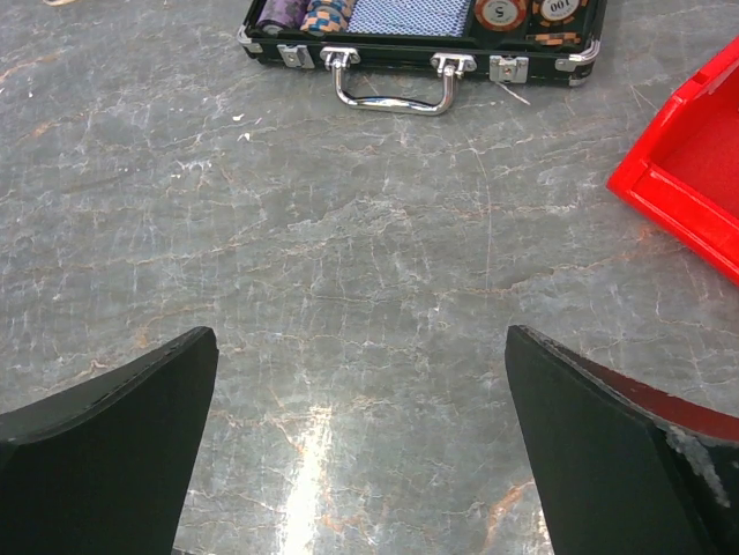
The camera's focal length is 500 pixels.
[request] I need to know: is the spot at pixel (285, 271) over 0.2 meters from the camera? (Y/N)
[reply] Y
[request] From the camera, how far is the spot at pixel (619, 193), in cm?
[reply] approx. 32.2 centimeters
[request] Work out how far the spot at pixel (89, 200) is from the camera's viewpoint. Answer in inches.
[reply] approx. 18.3 inches
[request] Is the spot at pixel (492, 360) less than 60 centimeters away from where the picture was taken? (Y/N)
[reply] Y
